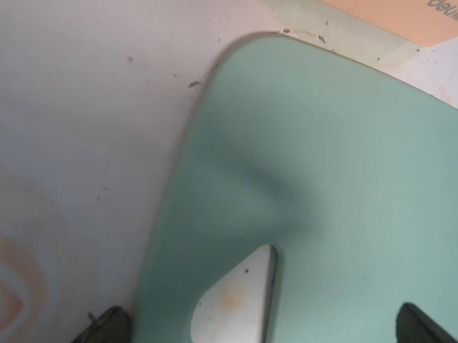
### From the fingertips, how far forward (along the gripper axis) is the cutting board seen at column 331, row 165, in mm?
55 mm

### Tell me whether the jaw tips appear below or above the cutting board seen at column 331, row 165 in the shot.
below

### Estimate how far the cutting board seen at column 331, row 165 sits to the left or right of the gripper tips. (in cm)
right by 3.2 cm

